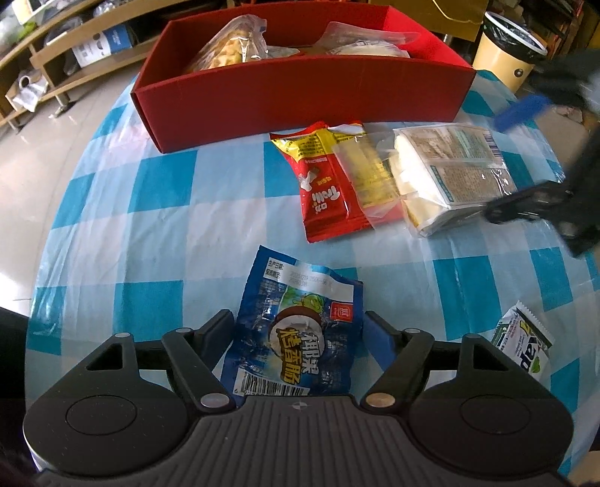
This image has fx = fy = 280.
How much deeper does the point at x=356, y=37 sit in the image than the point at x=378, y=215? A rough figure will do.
4 cm

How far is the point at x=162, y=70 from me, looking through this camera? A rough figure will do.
19 cm

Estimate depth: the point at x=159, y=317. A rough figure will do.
16 cm

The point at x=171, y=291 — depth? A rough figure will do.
16 cm

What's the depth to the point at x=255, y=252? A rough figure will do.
17 cm

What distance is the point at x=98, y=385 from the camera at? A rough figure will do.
6 cm

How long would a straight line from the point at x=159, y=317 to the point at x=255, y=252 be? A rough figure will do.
7 cm

